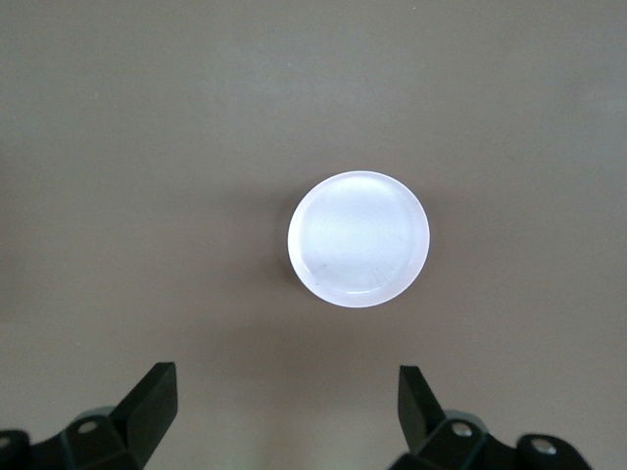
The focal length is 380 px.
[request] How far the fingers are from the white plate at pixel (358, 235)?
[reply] My estimate: 35.8 cm.
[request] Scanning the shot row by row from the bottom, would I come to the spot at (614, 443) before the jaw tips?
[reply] Yes.
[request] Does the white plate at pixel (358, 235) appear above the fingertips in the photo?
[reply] Yes.
